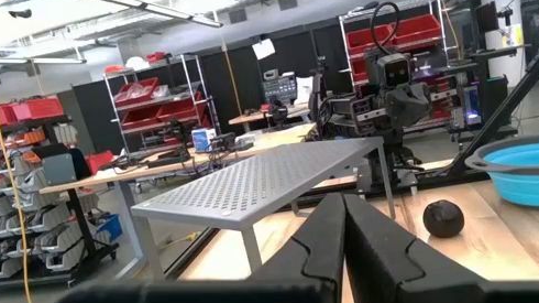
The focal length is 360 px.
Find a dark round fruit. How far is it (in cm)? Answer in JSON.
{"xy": [444, 220], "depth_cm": 52.2}
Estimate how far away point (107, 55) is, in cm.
490.8
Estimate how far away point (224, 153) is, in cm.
217.9
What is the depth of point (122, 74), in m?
4.742
